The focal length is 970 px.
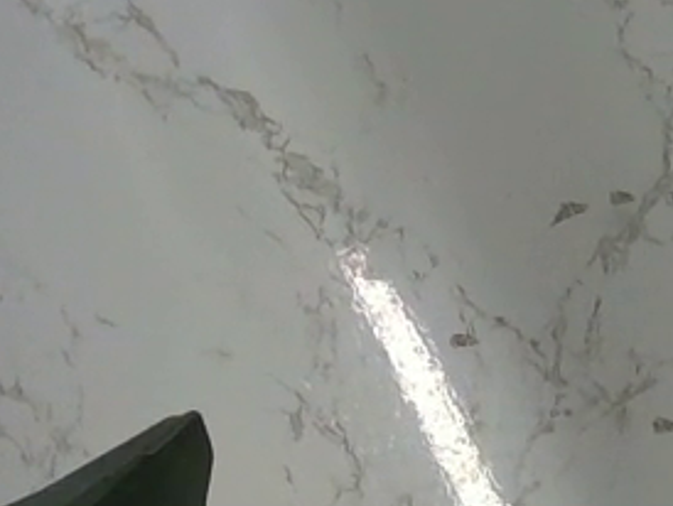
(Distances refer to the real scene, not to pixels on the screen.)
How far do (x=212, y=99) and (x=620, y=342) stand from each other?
0.581 ft

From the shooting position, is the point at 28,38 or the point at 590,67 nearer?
the point at 590,67

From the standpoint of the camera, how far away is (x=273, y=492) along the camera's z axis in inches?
15.02

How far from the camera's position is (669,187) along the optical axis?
34.7 centimetres

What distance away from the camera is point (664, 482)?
36.1 centimetres

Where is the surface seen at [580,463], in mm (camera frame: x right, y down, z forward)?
(95, 82, 364)

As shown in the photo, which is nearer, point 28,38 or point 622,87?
point 622,87

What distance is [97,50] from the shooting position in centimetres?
36.8

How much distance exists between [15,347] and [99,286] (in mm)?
42

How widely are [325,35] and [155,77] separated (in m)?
0.064

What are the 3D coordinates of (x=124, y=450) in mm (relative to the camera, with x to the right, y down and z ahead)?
(-27, 25, 126)

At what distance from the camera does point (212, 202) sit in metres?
0.370

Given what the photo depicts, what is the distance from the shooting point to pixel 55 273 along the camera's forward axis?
1.252 ft

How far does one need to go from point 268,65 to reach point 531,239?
11.6 centimetres

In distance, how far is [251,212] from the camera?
369 mm

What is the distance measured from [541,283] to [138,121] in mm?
161

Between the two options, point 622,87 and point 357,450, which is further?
point 357,450

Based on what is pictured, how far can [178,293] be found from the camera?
0.376m

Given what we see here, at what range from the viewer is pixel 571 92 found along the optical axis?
0.347 m

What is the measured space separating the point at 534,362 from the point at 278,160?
122 mm

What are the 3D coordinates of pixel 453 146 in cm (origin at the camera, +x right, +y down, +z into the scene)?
(4.3, -3.9, 35.6)
